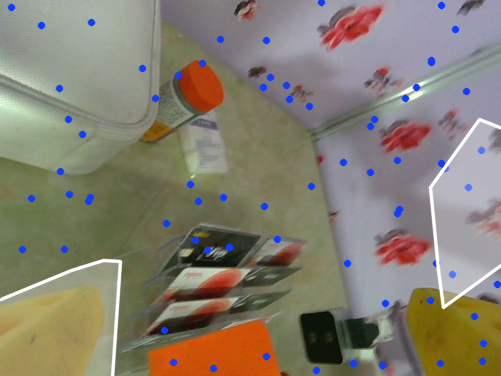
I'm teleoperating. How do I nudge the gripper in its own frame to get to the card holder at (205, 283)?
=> Shift 1.7 inches to the left, 5.5 inches down and 5.2 inches forward.
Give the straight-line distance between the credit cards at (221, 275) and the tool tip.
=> Around 7.8 inches, I'd say.
